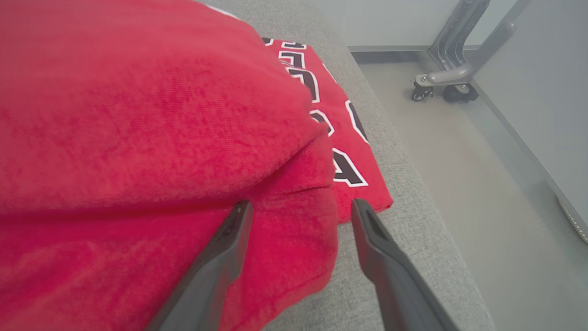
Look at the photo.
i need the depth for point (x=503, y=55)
~54.8 centimeters.
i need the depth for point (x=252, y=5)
~27.6 centimeters.
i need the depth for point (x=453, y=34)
~73.3 centimeters.
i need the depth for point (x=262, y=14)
~26.8 centimeters.
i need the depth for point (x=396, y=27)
~70.1 centimeters.
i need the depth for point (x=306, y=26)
~26.7 centimeters.
